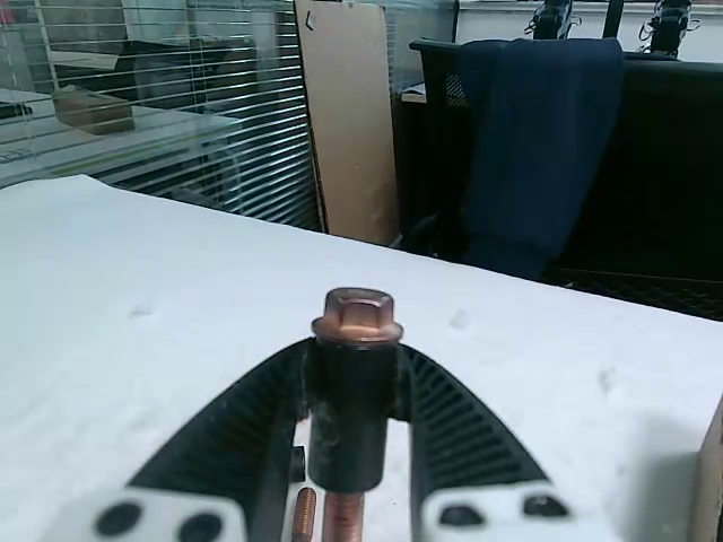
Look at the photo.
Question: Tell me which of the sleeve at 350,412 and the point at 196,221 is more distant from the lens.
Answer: Ranking the sleeve at 350,412 and the point at 196,221 by depth, the farther comes out as the point at 196,221.

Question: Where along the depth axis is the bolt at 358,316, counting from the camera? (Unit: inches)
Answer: The range from the camera to the bolt at 358,316 is 4.6 inches.

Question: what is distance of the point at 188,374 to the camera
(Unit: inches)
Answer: From where the picture was taken, the point at 188,374 is about 12.1 inches away.

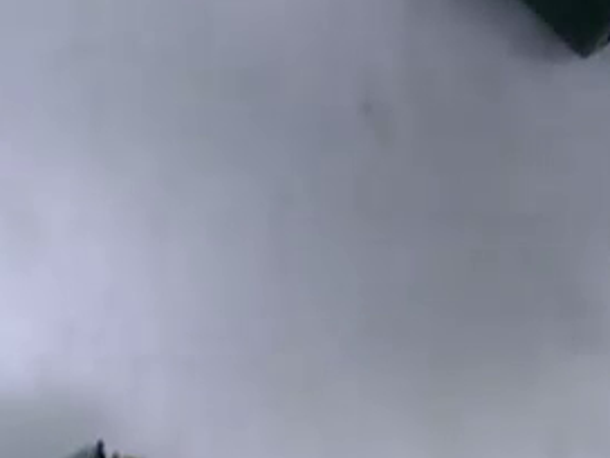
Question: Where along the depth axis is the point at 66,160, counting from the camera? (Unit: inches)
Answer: The range from the camera to the point at 66,160 is 5.5 inches.

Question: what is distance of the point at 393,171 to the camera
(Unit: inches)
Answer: From where the picture was taken, the point at 393,171 is about 5.6 inches away.

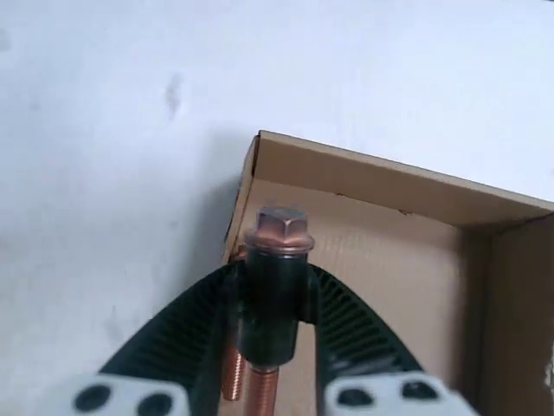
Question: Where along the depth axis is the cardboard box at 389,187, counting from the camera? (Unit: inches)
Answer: The range from the camera to the cardboard box at 389,187 is 7.7 inches.

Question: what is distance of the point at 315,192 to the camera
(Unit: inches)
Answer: From where the picture was taken, the point at 315,192 is about 8.6 inches away.

